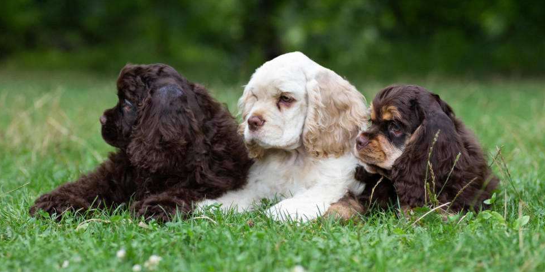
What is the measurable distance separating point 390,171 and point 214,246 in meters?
1.70

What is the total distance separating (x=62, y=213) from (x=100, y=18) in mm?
23474

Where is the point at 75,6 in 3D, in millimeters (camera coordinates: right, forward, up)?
(-9732, 24555, 6400)

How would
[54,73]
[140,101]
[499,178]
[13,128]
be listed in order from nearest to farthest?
[140,101] < [499,178] < [13,128] < [54,73]

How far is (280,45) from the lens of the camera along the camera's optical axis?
18.9 m

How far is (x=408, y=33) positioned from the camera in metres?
21.7

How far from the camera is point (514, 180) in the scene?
528 cm

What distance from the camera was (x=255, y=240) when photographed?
3333mm

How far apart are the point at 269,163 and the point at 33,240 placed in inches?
79.8

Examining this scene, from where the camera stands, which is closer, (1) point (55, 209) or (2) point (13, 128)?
(1) point (55, 209)

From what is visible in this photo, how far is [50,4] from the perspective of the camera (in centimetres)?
2450

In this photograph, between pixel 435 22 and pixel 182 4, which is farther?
pixel 182 4

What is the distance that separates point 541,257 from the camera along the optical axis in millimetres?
2981

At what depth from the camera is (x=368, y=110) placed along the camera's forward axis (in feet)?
14.4

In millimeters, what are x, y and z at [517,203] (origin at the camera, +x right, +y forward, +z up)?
(2214, 4476, -611)

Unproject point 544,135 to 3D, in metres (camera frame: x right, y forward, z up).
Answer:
(4.02, 7.33, 0.00)

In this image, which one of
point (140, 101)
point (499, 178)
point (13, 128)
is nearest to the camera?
point (140, 101)

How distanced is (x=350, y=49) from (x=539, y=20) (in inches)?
343

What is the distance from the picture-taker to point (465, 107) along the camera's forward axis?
10.8m

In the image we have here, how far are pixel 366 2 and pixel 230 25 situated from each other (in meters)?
5.44

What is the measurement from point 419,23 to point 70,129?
17.4 meters

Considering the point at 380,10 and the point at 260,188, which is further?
the point at 380,10

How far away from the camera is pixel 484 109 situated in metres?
10.6
